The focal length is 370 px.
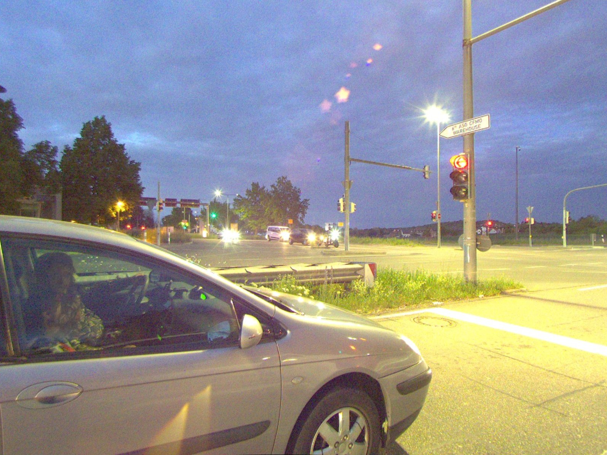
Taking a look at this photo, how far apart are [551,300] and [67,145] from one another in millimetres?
43936

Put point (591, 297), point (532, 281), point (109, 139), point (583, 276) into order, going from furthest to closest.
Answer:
point (109, 139) → point (583, 276) → point (532, 281) → point (591, 297)

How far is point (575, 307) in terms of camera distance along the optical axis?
7898 mm

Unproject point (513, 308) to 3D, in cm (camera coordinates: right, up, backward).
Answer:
(409, -151, -753)

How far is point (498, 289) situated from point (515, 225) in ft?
157

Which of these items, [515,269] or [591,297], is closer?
[591,297]

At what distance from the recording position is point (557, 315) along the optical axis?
7.04 meters

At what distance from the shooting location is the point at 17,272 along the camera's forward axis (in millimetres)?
2024

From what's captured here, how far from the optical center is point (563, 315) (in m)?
7.04

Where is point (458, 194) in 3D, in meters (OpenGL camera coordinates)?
(3.96, 0.81, -9.82)

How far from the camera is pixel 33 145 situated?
1146 inches

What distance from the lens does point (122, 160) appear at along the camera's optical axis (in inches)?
1525

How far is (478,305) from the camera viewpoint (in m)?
7.65

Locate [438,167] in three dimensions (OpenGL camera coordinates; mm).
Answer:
(11740, 5108, -33488)

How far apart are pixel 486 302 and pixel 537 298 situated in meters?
1.50

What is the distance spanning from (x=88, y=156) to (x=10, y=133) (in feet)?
37.5

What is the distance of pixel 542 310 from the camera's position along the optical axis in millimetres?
7401

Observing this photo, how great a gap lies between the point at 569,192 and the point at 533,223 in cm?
413

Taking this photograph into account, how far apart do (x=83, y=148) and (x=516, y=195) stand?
53.5m

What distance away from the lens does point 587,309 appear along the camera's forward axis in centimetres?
760

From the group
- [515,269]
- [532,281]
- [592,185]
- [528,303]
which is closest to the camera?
[528,303]

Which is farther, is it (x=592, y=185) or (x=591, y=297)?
(x=592, y=185)

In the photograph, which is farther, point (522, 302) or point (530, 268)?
point (530, 268)
